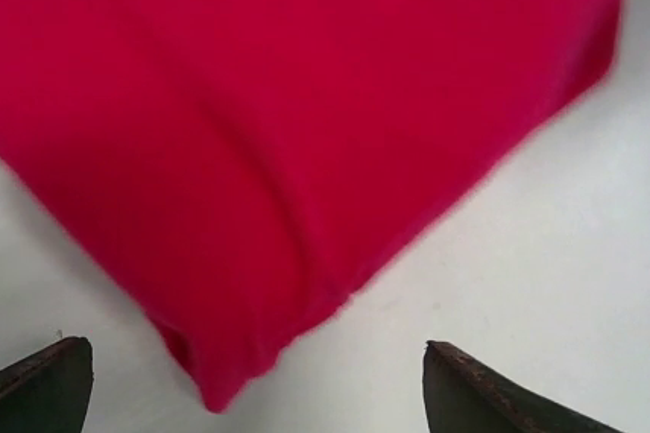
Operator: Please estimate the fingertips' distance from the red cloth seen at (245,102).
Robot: 7.8 cm
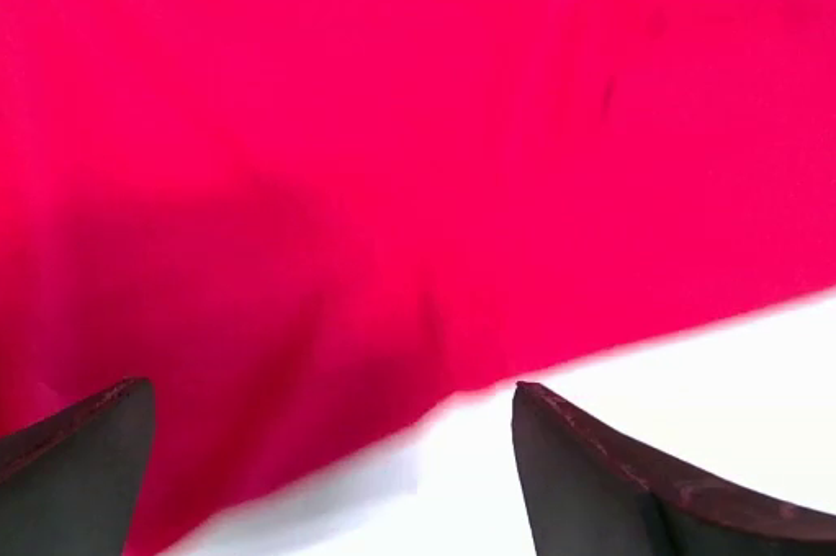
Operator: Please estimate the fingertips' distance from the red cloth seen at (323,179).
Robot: 8.4 cm
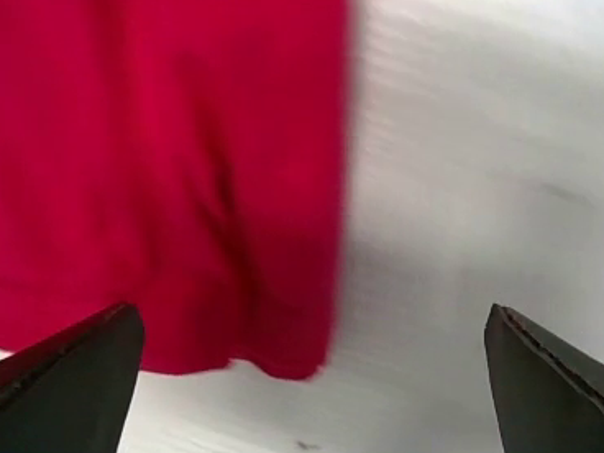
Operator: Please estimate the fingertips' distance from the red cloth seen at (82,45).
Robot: 10.0 cm
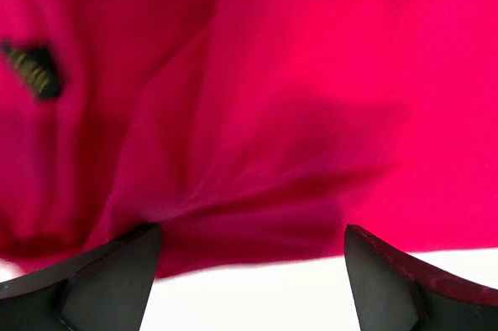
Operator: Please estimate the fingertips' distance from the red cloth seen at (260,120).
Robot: 5.2 cm
